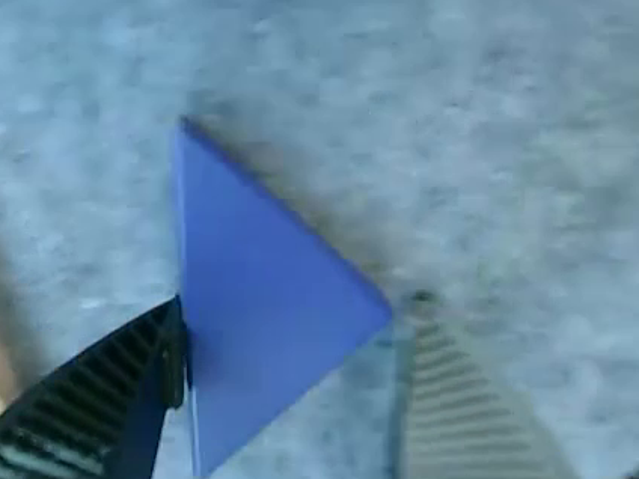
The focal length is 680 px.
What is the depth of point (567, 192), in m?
0.107
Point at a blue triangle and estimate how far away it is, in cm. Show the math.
Position in the image: (278, 308)
Opposite edges: (181, 299), (374, 286)
Span in the image = sqrt((374 - 181)^2 + (299 - 286)^2) = 193 px
True span: about 3.2 cm
Distance from the camera = focal length * true span / span in the image = 680 * 3.2 / 193 = 11.3 cm
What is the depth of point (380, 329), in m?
0.111
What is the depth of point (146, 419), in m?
0.102
